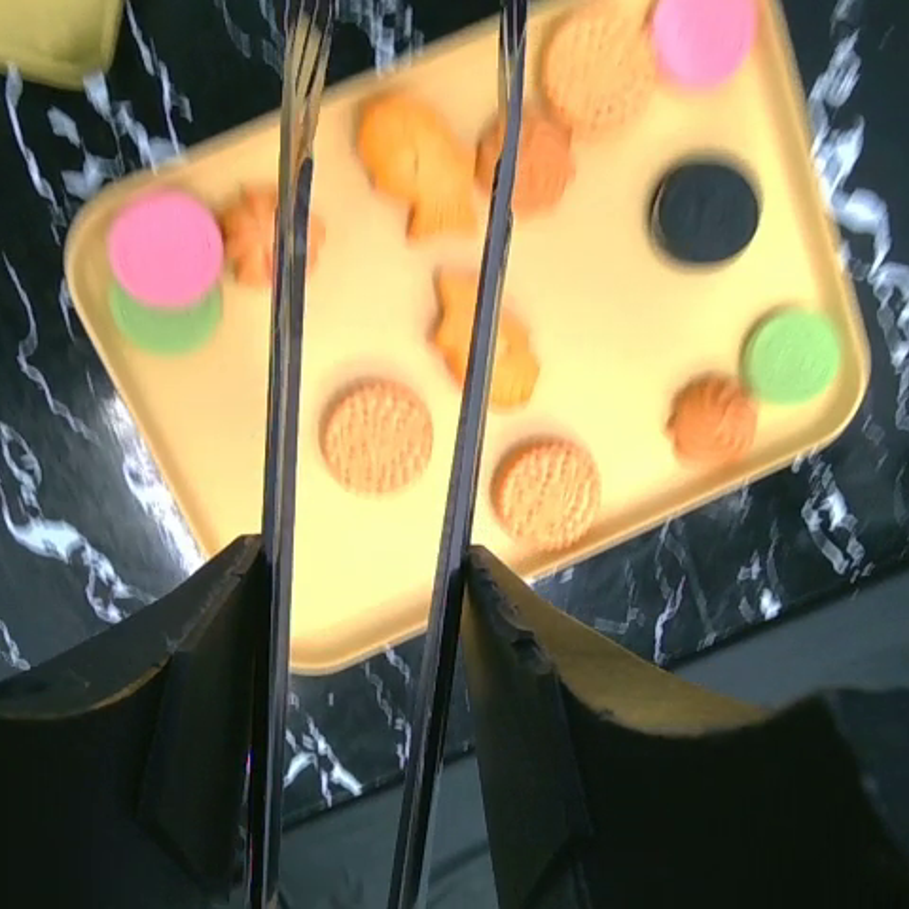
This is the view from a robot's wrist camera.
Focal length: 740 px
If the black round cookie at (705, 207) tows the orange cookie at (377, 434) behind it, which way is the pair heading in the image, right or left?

right

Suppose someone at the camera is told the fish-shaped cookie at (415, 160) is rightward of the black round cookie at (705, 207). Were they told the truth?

no

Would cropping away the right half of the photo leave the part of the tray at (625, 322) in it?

no

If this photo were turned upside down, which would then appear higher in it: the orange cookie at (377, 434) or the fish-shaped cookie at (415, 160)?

the orange cookie

